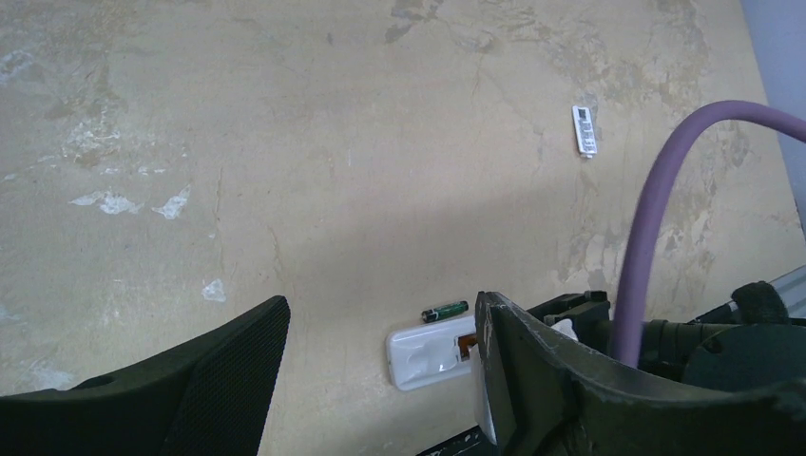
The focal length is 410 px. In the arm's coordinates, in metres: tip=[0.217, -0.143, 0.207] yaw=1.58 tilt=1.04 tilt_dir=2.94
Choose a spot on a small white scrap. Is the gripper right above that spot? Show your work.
Small white scrap: pixel (172, 209)
Going straight down, the gripper lands at: (315, 298)
Gap right in the picture ≈ -0.108 m
Gap up in the picture ≈ 0.064 m
Picture right, in the arm's axes = (cos(yaw), sin(yaw)) = (cos(1.58), sin(1.58)) = (-0.009, 1.000)
Picture up, in the arm's axes = (-sin(yaw), cos(yaw)) = (-1.000, -0.009)
Move = gap right × picture right + gap up × picture up = -0.108 × (-0.009, 1.000) + 0.064 × (-1.000, -0.009) = (-0.063, -0.109) m
Target = tip + move = (0.217, -0.143) + (-0.063, -0.109) = (0.154, -0.252) m
Distance to move = √((-0.063)² + (-0.109)²) = 0.126 m
Lined up (within 0.02 m)? 0.126 ≥ 0.02, so no
